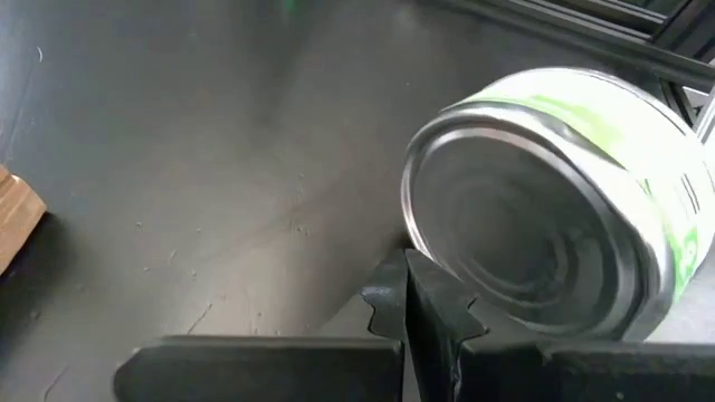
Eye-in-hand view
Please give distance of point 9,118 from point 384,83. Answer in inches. 7.1in
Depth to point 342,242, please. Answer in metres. 0.148m
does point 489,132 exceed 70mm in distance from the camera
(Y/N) Y
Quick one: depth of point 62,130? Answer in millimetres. 154mm
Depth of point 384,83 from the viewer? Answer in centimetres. 21.6cm
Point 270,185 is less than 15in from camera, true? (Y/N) Y
